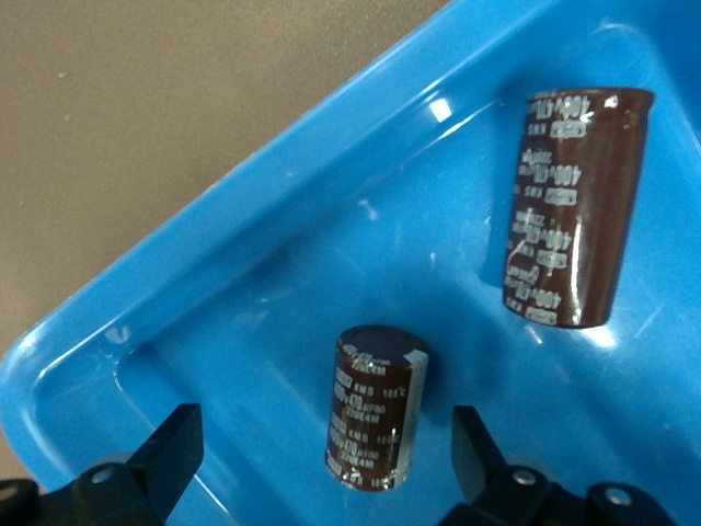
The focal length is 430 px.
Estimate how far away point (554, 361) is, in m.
0.147
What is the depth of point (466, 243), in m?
0.139
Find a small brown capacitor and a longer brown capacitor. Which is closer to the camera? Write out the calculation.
Small brown capacitor: pixel (374, 409), depth ≈ 12.9 cm
Longer brown capacitor: pixel (575, 209), depth ≈ 10.7 cm
Compare the depths: 10.7 < 12.9
Answer: longer brown capacitor
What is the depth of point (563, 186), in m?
0.107
